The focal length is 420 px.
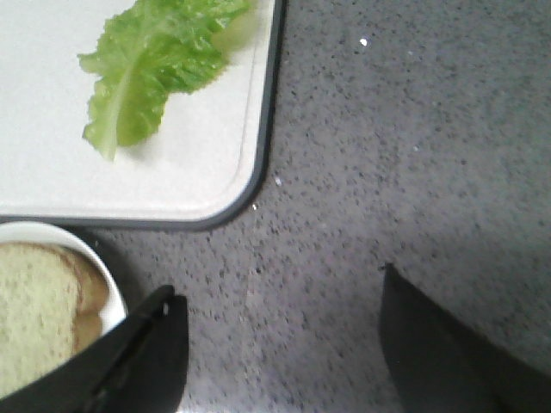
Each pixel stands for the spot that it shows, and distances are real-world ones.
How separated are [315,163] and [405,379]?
0.574 ft

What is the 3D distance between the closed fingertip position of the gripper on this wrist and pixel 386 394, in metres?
0.122

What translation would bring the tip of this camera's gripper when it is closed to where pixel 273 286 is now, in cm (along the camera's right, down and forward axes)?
(-0.3, 1.8, 12.3)

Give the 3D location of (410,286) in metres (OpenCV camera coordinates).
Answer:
(0.034, 0.022, 0.106)

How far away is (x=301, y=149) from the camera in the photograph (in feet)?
0.876

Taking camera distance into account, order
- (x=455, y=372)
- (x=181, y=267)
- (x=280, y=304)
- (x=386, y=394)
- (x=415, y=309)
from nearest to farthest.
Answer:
(x=455, y=372) < (x=415, y=309) < (x=386, y=394) < (x=280, y=304) < (x=181, y=267)

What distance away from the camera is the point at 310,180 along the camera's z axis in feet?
0.845

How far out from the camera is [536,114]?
0.240 metres

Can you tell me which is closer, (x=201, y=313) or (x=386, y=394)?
(x=386, y=394)

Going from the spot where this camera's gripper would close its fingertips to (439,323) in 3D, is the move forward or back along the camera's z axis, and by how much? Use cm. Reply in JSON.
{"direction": "back", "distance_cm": 3.0}

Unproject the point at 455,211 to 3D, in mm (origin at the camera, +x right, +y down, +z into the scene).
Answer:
(99, 8, 231)

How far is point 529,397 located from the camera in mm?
62

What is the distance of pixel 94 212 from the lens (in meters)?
0.278

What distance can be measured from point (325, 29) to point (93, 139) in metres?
0.173

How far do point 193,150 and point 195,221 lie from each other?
0.051 m

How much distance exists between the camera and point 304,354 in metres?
0.222

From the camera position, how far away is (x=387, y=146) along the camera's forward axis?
0.833 feet

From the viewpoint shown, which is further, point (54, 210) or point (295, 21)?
point (295, 21)

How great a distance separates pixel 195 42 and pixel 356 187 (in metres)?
0.144

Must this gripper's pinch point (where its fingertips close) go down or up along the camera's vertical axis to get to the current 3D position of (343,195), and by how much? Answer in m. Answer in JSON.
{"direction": "up", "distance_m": 0.032}

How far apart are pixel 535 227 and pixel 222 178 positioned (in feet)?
0.570

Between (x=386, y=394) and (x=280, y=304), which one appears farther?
(x=280, y=304)

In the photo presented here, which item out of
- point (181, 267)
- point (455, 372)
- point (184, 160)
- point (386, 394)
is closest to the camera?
point (455, 372)

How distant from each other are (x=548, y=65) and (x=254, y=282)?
0.213 meters

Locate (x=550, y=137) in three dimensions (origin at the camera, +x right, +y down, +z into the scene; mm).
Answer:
(152, -32, 233)

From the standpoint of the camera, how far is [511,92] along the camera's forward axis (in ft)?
0.815

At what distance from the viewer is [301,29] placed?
0.303m
